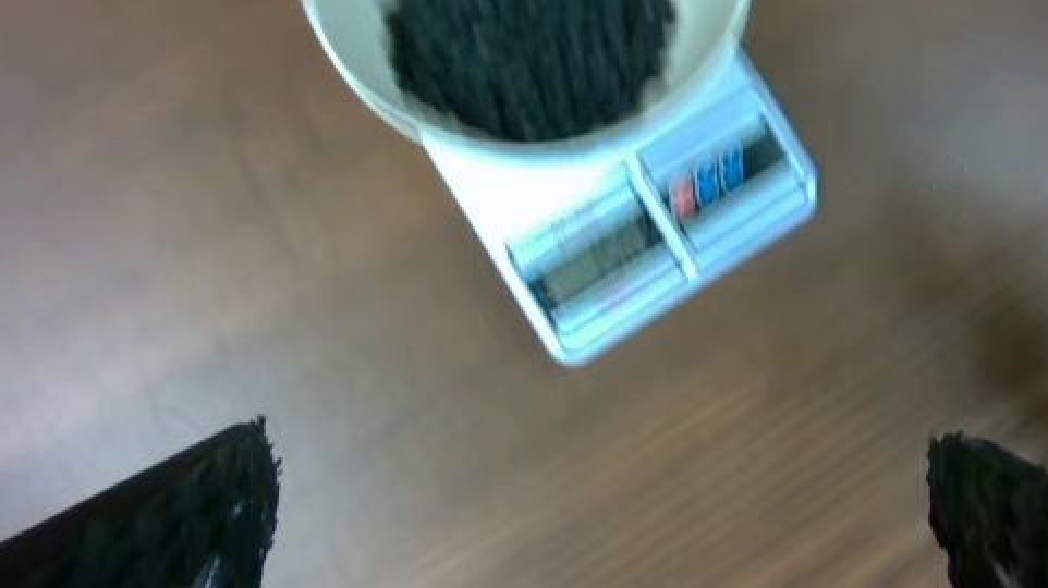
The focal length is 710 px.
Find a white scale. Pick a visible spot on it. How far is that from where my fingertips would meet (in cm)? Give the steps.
Where the fingertips would meet: at (613, 467), depth ~ 9.5 cm
White scale: at (611, 234), depth ~ 32.9 cm
Ahead = object depth - fingertip depth = 32.9 - 9.5 = 23.4 cm
Right of the fingertips ~ -0.3 cm
Down from the fingertips ~ -2.6 cm
Total distance = sqrt(ahead**2 + right**2 + down**2) = sqrt(23.4**2 + (-0.3)**2 + (-2.6)**2) = 23.5 cm
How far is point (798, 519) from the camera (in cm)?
33.6
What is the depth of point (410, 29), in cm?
30.0
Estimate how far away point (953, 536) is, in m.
0.097
